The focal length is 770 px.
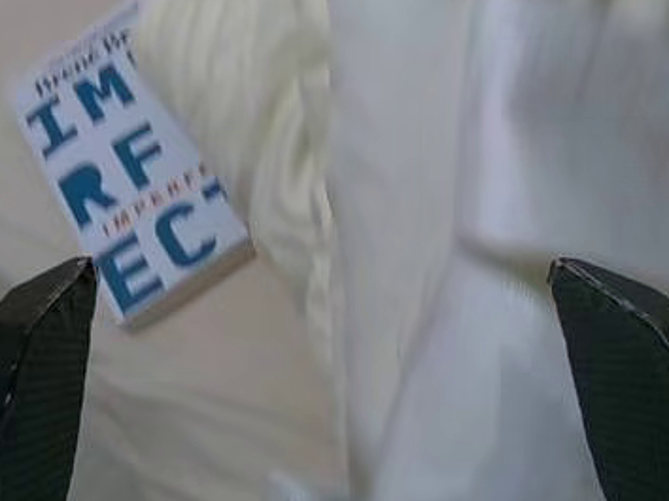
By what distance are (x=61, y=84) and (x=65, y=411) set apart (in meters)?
0.39

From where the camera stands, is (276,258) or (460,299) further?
(276,258)

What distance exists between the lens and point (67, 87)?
437 millimetres

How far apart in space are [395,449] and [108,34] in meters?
0.39

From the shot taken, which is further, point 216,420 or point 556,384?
point 216,420

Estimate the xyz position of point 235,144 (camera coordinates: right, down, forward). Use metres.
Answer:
(-0.039, -0.042, 0.295)

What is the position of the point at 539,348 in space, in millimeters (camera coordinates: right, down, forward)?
(33, 16, 129)

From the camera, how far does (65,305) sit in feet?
0.32

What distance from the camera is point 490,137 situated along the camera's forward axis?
0.13 meters

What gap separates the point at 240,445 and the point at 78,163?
0.608ft

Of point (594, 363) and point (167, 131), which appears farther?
point (167, 131)

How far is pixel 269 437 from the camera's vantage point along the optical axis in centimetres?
31.4

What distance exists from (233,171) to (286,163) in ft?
0.12

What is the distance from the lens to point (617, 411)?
10.0 cm

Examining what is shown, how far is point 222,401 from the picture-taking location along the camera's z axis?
1.080 feet

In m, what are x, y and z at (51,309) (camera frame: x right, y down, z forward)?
(-0.035, 0.007, 0.092)

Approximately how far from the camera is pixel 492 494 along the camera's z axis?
130 mm

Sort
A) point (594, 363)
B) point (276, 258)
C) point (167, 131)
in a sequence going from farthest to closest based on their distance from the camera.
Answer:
point (167, 131) > point (276, 258) > point (594, 363)

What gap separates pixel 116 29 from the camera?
0.45 m

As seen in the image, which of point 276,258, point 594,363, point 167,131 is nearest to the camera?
point 594,363

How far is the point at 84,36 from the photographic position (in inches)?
18.02

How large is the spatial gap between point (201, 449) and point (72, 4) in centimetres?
32.4
